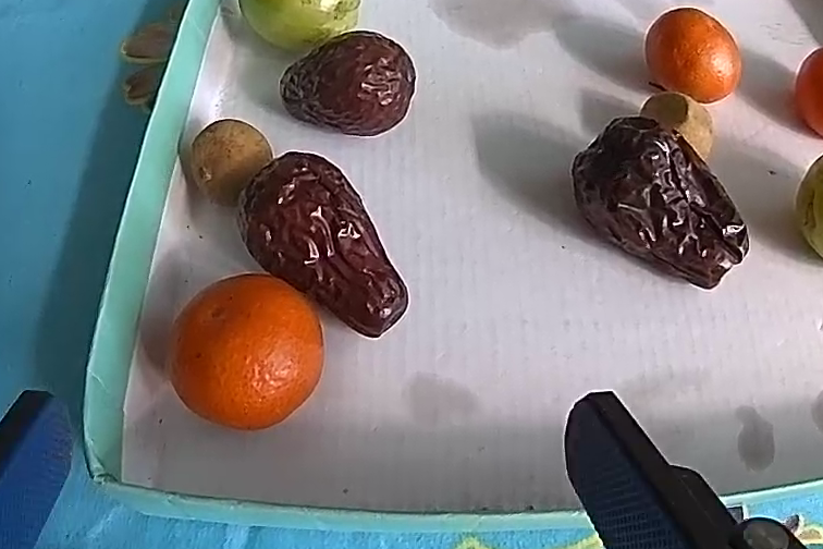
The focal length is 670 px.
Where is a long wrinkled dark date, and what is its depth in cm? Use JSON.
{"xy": [307, 231], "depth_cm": 17.2}
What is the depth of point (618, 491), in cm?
8.6
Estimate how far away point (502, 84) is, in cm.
22.7
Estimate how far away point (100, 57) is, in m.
0.27
